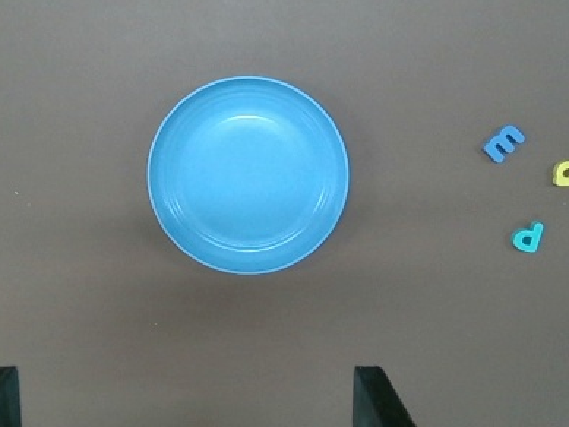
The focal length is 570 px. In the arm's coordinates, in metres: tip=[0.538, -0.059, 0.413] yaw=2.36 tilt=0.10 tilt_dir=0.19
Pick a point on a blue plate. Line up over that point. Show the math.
Blue plate: pixel (249, 176)
Spot straight below the gripper: (236, 157)
Gap right in the picture ≈ 0.013 m
Gap up in the picture ≈ -0.019 m
Picture right, in the arm's axes = (cos(yaw), sin(yaw)) = (cos(2.36), sin(2.36)) = (-0.710, 0.704)
Picture up, in the arm's axes = (-sin(yaw), cos(yaw)) = (-0.704, -0.710)
Move = gap right * picture right + gap up * picture up = 0.013 * (-0.710, 0.704) + (-0.019) * (-0.704, -0.710) = (0.004, 0.023) m
New position = tip + move = (0.538, -0.059) + (0.004, 0.023) = (0.542, -0.036) m
Length of the move = sqrt(0.004^2 + 0.023^2) = 0.023 m
Lined up before moving (within 0.02 m)? 0.023 >= 0.02, so no
